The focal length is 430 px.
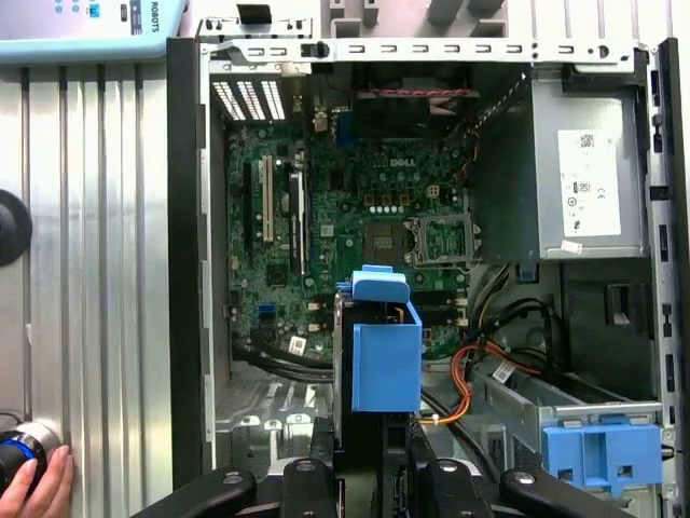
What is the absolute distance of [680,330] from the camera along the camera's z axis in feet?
0.97

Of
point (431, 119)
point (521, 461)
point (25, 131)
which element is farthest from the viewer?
point (25, 131)

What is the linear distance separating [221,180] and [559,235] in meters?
0.30

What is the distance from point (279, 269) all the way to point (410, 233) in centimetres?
14.0

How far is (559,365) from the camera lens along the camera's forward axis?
0.44 metres

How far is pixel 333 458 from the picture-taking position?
0.12 m

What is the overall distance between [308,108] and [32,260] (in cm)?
33.1

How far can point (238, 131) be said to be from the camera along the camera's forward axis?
0.44m

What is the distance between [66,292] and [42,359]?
0.07 m

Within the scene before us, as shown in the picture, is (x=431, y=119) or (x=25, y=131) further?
(x=25, y=131)

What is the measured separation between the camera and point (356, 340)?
12.1 centimetres

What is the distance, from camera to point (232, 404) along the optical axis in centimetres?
35.2

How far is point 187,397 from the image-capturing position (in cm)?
27.7

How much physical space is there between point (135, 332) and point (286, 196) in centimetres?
21.5

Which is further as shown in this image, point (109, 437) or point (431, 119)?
point (109, 437)

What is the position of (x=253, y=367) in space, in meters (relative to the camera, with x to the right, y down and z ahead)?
(-0.095, 0.107, 0.440)

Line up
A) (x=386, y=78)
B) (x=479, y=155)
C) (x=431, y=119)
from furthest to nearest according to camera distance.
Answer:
(x=479, y=155)
(x=431, y=119)
(x=386, y=78)

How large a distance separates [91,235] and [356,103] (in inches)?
12.65

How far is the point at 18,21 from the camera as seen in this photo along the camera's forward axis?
430mm

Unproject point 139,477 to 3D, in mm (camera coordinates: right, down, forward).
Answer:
(-216, 224, 442)

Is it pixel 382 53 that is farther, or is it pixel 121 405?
pixel 121 405

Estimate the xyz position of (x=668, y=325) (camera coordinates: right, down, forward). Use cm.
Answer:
(22.9, 4.3, 29.8)

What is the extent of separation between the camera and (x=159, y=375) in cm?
44.6
